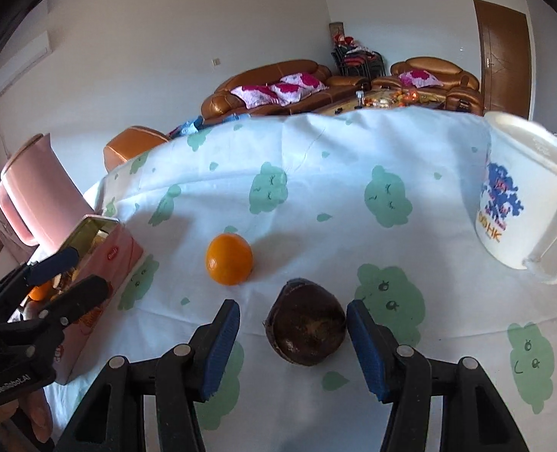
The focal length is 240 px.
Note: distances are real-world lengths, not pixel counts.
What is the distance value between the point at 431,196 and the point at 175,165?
12.60 inches

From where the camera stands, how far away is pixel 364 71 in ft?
9.458

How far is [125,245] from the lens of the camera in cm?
21.3

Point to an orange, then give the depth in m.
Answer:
(230,259), 0.156 m

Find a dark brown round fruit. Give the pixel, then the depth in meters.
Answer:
[306, 327], 0.105 meters

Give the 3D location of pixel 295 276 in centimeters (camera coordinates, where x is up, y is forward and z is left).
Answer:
(-3.6, 16.2, -1.2)

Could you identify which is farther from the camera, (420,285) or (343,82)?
(343,82)

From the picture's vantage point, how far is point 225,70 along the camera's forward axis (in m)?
2.356

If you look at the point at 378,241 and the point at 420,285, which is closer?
the point at 420,285

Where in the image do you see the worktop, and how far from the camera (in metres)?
[328, 194], 0.222 metres

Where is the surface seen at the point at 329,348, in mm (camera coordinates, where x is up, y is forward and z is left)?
(-62, 105, -25)

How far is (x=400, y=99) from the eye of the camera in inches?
56.78

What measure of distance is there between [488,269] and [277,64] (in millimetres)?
3306

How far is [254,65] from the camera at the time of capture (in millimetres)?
2548

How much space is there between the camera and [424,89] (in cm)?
211.1

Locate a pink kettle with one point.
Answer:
(33, 187)

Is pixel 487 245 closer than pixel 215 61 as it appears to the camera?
Yes

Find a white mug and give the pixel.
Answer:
(525, 207)

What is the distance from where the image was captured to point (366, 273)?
0.147 metres

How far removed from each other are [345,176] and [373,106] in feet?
5.314

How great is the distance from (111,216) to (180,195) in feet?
0.607

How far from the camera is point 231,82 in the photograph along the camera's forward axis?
7.504 feet
